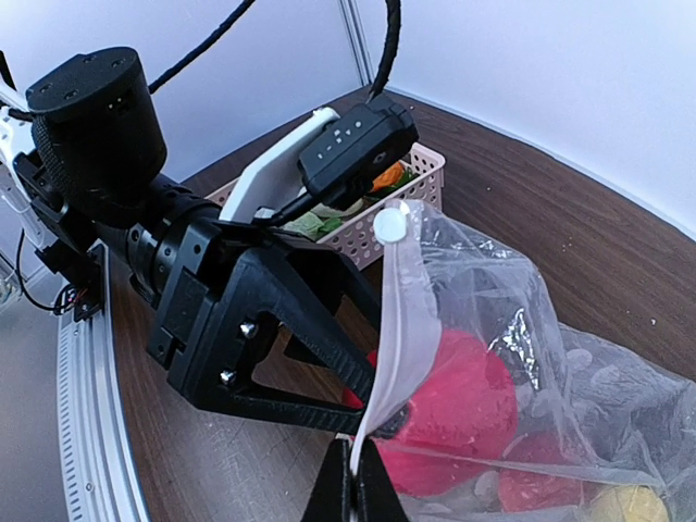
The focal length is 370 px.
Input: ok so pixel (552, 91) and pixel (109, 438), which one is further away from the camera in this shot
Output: pixel (552, 91)
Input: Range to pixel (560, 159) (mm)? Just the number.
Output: 510
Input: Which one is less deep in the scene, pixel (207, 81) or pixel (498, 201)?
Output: pixel (498, 201)
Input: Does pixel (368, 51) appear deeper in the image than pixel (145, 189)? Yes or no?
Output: yes
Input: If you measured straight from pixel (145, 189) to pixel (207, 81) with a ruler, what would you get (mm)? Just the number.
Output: 676
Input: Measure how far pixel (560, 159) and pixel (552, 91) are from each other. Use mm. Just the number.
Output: 109
